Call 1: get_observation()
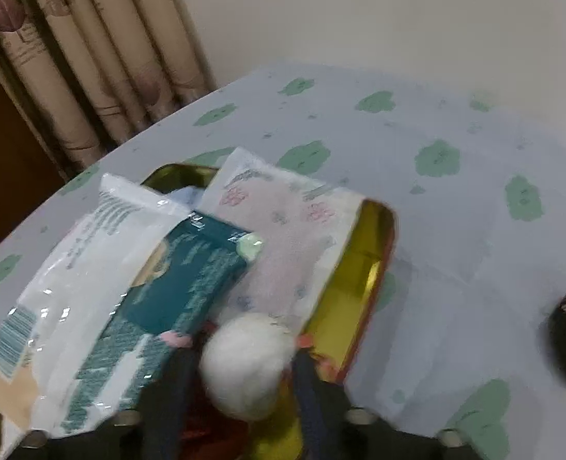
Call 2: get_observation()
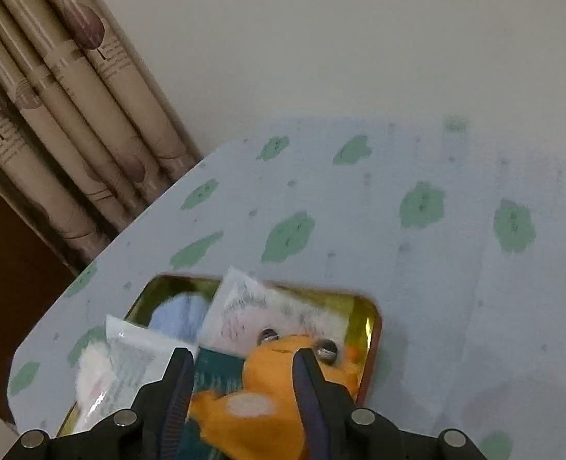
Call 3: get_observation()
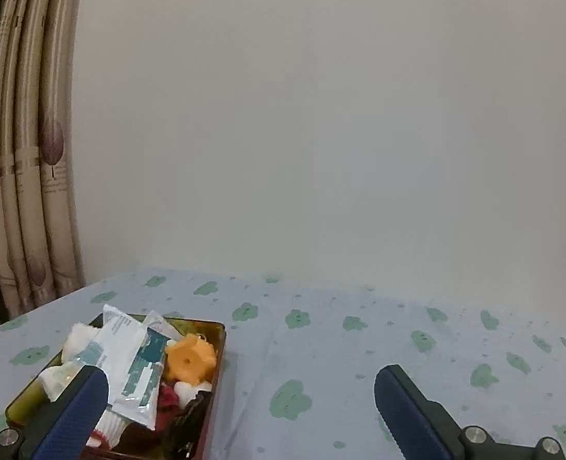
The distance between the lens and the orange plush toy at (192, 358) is 29 centimetres.
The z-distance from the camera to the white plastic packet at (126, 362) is 24 centimetres.
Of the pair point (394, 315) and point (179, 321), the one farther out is point (394, 315).
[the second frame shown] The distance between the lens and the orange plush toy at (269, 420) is 11 centimetres.
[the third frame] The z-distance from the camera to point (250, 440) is 25 centimetres.
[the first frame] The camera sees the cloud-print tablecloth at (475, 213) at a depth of 22 centimetres.
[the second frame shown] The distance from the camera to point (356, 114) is 45 centimetres.
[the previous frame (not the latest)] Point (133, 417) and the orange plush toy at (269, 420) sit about 6 centimetres from each other.
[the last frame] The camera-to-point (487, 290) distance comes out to 60 centimetres.
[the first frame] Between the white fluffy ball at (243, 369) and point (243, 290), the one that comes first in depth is the white fluffy ball at (243, 369).
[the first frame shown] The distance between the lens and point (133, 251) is 12 centimetres.
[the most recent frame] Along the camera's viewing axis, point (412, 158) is 59 centimetres out.
